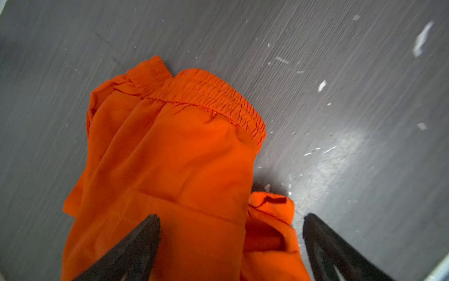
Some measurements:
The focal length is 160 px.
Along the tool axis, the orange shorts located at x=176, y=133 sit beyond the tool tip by 6.2 centimetres.
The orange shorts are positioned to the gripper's left.
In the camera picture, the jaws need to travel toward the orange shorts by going up.
